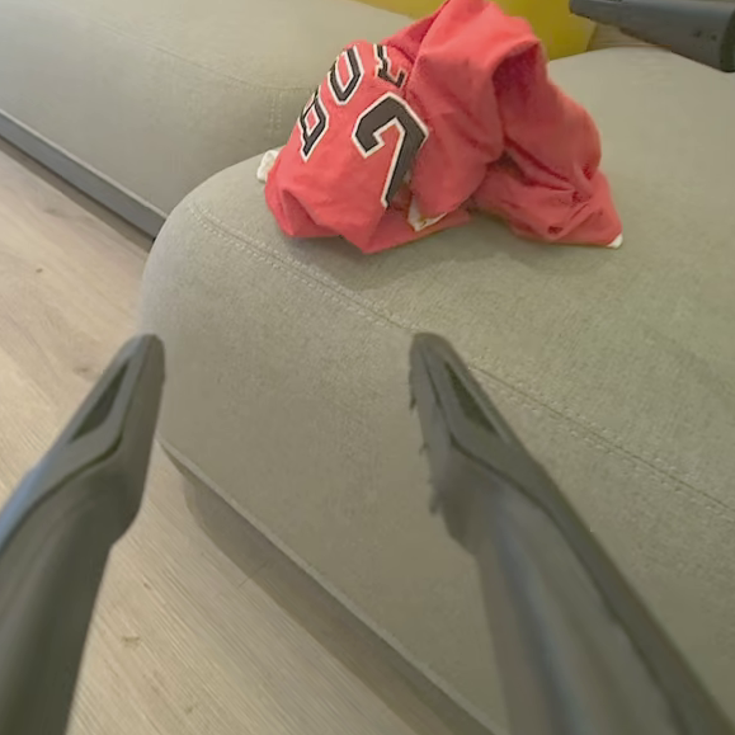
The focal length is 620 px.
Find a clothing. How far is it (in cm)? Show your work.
Location: (441, 133)
Edges: (294, 124), (587, 115)
Span in the image = √((587 - 294)² + (124 - 115)²) = 293 px
Physical span ≈ 18.2 cm
Distance from the camera = focal length · physical span / span in the image = 620 · 18.2 / 293 = 38.5 cm
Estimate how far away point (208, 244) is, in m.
0.459
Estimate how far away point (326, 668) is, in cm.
52.1
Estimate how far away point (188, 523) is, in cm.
62.3
